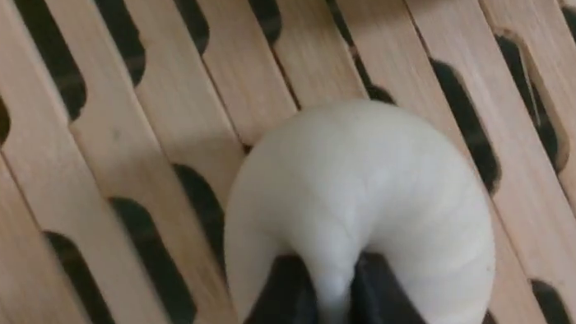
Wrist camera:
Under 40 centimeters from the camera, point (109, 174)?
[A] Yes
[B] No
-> [A]
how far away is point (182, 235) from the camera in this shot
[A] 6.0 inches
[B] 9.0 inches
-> [A]
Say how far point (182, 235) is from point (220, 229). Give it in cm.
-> 0.8 centimeters.
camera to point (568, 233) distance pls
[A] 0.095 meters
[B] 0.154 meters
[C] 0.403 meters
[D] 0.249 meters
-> [B]
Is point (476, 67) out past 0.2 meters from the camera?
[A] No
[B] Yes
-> [A]
